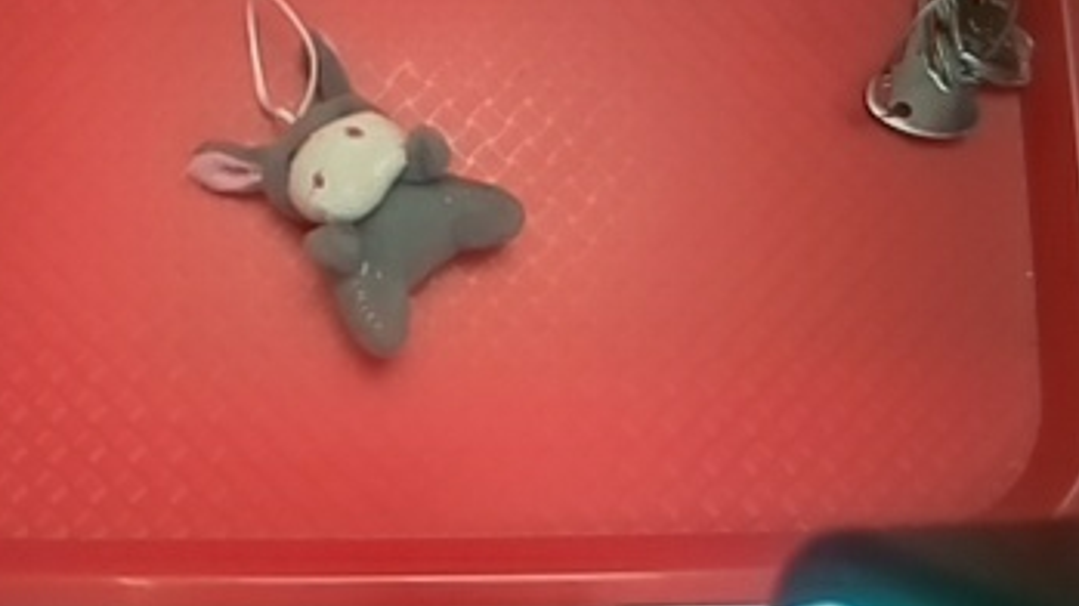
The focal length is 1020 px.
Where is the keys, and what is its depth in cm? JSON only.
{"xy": [944, 44], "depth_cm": 29.9}
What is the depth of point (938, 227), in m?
0.301
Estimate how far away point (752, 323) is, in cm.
29.8
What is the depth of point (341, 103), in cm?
28.4
